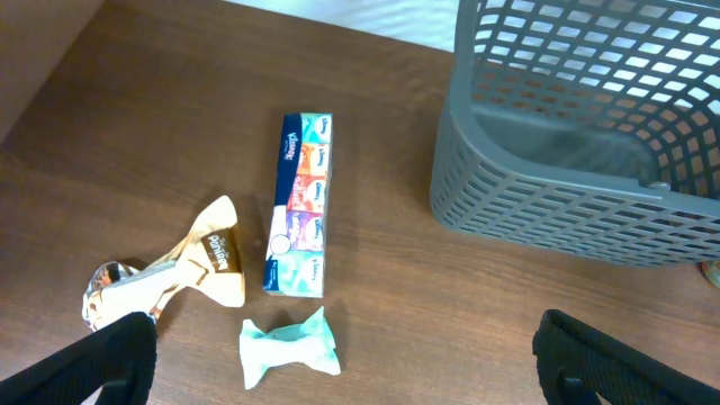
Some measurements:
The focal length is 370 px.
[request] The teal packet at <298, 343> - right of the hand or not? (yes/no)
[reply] no
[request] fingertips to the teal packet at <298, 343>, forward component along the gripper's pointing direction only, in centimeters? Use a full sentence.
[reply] Counting only the direction the gripper points, the teal packet at <298, 343> is ahead of the jaw tips by 24.4 centimeters.
